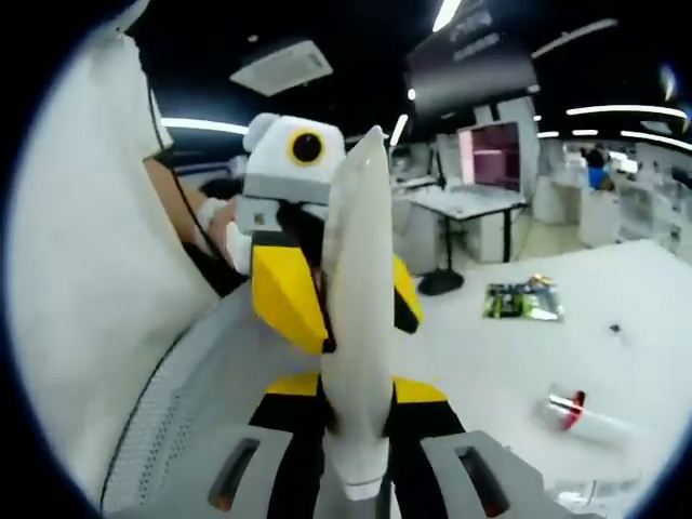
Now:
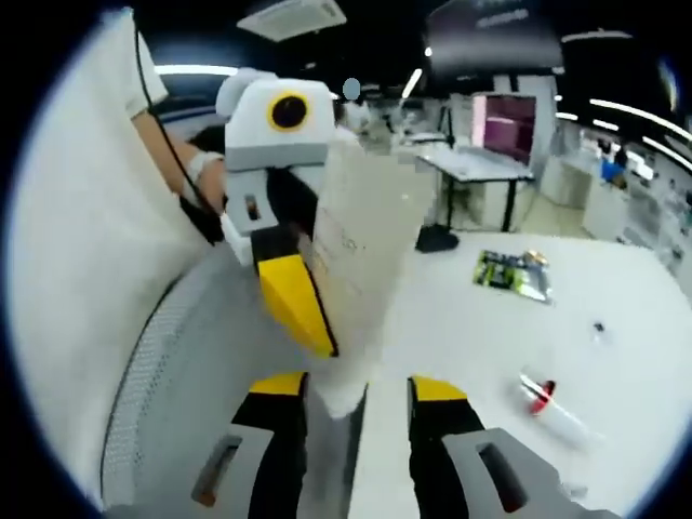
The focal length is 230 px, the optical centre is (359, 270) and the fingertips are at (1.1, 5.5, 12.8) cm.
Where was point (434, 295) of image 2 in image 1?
[446, 336]
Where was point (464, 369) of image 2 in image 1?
[488, 401]
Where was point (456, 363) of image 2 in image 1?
[479, 398]
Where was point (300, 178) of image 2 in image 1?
[312, 214]
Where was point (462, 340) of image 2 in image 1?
[481, 374]
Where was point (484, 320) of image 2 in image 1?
[501, 351]
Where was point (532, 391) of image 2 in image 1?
[563, 407]
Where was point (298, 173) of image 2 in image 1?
[311, 210]
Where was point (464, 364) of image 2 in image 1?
[487, 397]
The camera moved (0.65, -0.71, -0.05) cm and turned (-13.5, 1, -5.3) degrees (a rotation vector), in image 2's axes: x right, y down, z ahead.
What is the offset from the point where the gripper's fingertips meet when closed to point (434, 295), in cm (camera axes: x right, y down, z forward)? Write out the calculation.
Match in image 1: (446, 336)
Lens distortion: small
Without the rotation = (446, 336) rotated by (13.5, -1, 5.3) degrees = (434, 287)
Disparity in y = 287 - 295 = -8 px, too small to triangulate
Depth ~ 34.6 cm
Right of the camera ~ 11.6 cm
Down from the camera ~ 3.9 cm
From the fingertips = (right, down, depth) - fingertips = (11.6, 3.9, 34.6) - (1.1, 5.5, 12.8) = (10.5, -1.6, 21.8) cm
Between the fingers? no
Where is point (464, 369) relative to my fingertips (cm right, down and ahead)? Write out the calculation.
Match in image 1: (488, 401)
Lens distortion: too large to triangulate
Depth ~ 23.8 cm
Right of the camera ~ 12.6 cm
Down from the camera ~ 11.8 cm
From the fingertips = (right, down, depth) - fingertips = (12.6, 11.8, 23.8) - (1.1, 5.5, 12.8) = (11.5, 6.3, 11.0) cm
Between the fingers? no
